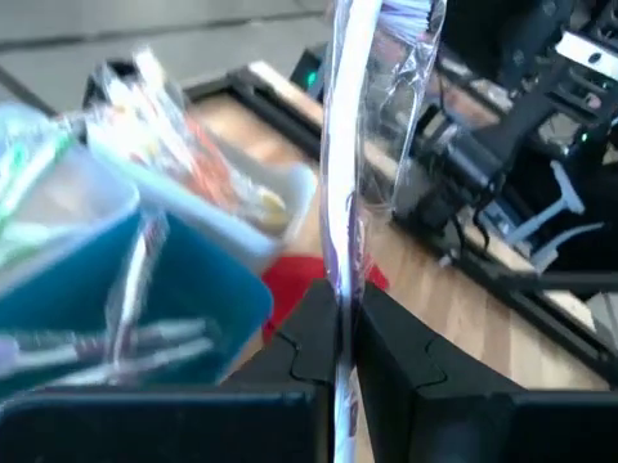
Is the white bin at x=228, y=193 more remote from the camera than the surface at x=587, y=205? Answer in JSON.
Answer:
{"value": false}
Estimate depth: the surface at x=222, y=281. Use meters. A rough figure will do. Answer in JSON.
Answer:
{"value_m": 0.34}
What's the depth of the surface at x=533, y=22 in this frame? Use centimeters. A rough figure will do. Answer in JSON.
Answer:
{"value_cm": 20}
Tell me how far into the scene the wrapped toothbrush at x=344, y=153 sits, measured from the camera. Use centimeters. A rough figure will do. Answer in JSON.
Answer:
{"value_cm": 9}
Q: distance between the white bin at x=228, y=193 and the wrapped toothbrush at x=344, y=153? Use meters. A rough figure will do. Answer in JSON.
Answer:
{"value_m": 0.31}
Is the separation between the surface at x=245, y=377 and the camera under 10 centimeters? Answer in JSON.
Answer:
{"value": true}
